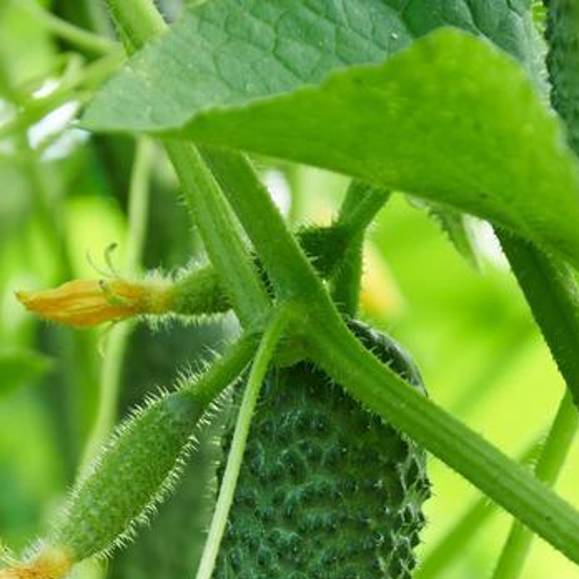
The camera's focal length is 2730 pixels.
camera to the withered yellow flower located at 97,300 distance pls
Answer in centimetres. ~47.5cm
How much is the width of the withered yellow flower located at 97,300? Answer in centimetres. ~0.8cm
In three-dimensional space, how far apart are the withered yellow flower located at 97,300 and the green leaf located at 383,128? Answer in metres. ~0.080m
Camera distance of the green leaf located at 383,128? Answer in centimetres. ~41.4cm
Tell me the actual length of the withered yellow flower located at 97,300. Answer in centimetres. ~2.5cm
